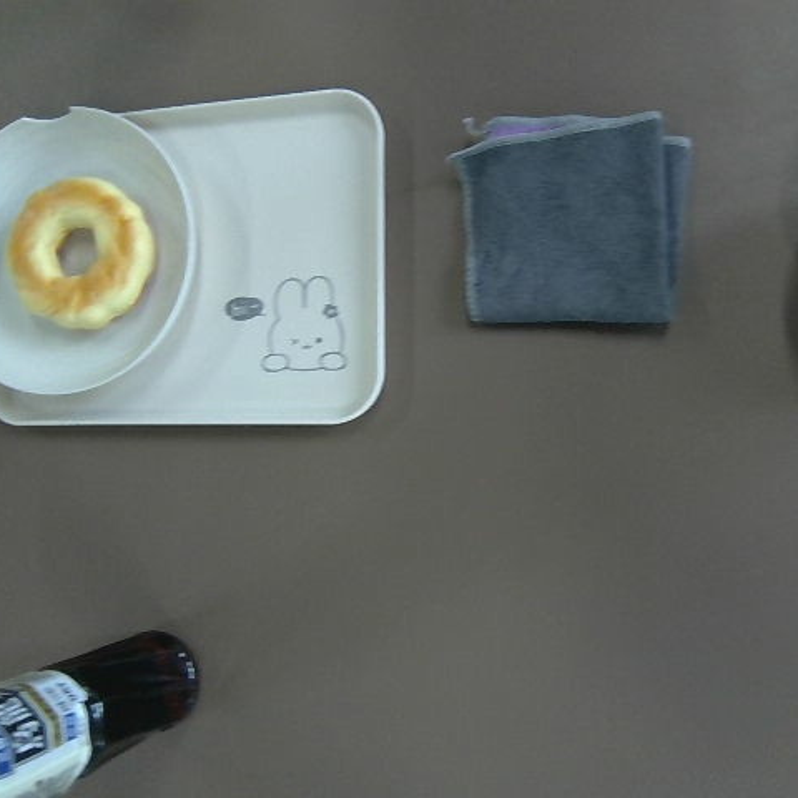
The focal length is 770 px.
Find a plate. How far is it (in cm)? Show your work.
Pixel: (17, 348)
Edge pixels: (67, 115), (67, 393)
Size in the image = 393 − 115 = 278 px
Physical size ≈ 19.6 cm
Distance from the camera = focal length × physical size / size in the image = 770 × 19.6 / 278 = 54.3 cm
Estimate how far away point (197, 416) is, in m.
0.52
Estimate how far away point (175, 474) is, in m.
0.53
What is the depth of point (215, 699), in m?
0.51
